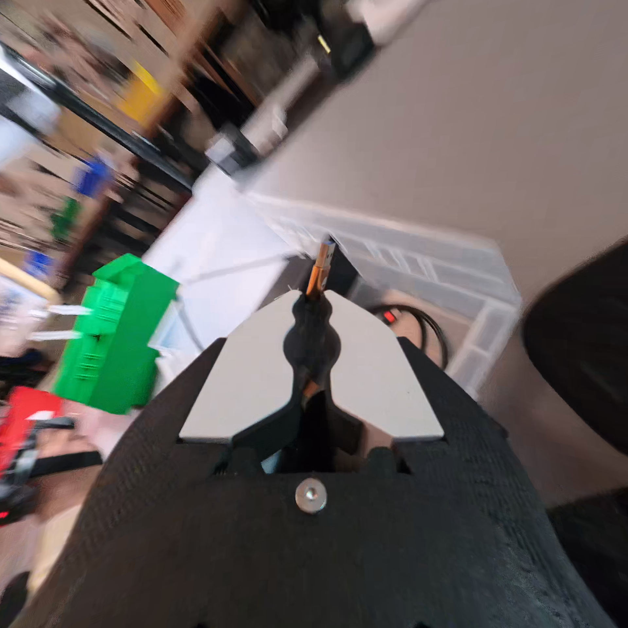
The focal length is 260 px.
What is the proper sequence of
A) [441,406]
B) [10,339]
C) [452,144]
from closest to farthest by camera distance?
[441,406], [452,144], [10,339]

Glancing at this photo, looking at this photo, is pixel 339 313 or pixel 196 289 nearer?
pixel 339 313

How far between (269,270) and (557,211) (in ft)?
1.061

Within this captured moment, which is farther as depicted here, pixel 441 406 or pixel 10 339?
pixel 10 339

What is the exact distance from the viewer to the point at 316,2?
1.321 metres

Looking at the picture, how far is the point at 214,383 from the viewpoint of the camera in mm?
78

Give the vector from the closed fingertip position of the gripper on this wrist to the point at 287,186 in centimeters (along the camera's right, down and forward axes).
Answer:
(-4.4, -20.3, 29.7)

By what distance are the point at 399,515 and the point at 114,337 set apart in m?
0.549

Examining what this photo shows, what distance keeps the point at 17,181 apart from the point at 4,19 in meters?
1.111

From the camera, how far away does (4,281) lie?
23.55 inches

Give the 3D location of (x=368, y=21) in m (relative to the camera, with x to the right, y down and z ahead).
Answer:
(0.091, -0.493, 0.444)

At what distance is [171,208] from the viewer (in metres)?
2.663

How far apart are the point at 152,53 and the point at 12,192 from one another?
1668 millimetres

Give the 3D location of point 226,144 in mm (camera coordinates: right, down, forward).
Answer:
(-164, -318, 496)

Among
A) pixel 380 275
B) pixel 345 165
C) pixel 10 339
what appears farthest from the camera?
pixel 10 339

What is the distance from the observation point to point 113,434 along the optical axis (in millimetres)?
545

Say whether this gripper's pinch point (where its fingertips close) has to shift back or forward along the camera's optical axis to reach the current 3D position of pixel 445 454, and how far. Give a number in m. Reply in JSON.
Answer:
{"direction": "back", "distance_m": 0.084}

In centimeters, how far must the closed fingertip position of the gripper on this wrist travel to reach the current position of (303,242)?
19.1

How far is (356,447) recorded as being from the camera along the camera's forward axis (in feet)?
0.233

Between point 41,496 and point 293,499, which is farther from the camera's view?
point 41,496

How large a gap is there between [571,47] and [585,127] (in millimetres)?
96

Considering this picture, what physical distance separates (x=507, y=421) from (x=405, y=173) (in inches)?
10.58

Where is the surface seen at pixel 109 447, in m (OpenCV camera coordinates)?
(-0.413, 0.270, 0.532)

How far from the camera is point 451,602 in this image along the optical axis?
0.124 feet

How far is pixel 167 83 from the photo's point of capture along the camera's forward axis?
1.358m

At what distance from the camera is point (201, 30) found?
118.1cm

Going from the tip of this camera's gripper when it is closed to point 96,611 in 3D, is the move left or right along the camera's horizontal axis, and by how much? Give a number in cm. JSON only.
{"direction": "left", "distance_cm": 3.0}
